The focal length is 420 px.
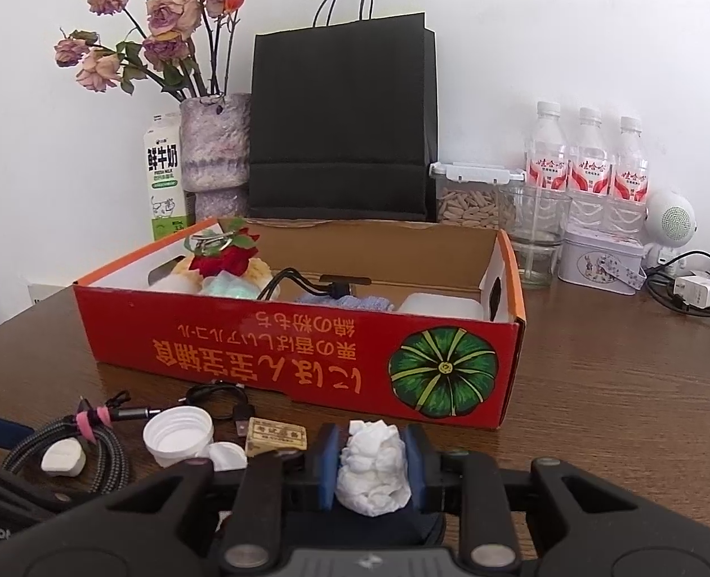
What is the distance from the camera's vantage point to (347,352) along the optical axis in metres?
0.231

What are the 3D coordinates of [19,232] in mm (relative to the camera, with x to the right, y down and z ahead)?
(-1051, -209, 996)

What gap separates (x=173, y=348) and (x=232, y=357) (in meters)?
0.049

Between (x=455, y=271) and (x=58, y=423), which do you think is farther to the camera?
(x=455, y=271)

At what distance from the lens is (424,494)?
8.2 cm

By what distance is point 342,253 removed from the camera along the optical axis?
1.500 feet

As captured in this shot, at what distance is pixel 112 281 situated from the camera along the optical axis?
1.056 feet

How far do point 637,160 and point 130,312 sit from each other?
61.4cm

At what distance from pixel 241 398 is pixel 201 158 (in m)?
0.448

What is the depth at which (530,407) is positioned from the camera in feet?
0.808

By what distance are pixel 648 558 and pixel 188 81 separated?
686 mm

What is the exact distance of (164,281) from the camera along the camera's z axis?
33.8 cm

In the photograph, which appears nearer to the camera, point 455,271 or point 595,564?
point 595,564

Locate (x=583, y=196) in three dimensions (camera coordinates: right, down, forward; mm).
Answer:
(307, -132, 501)

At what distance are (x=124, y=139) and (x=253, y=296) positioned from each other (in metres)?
0.706

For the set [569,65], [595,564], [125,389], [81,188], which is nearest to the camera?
[595,564]

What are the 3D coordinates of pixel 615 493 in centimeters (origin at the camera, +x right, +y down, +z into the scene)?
(5.1, 3.9, 6.3)

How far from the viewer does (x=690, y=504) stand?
0.148m

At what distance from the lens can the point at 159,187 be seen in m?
0.651

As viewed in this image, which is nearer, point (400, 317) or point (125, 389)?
point (400, 317)

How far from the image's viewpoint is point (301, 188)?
1.854 feet

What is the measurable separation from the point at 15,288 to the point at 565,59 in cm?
161.8

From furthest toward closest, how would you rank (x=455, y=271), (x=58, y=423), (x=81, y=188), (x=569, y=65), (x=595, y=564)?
1. (x=81, y=188)
2. (x=569, y=65)
3. (x=455, y=271)
4. (x=58, y=423)
5. (x=595, y=564)
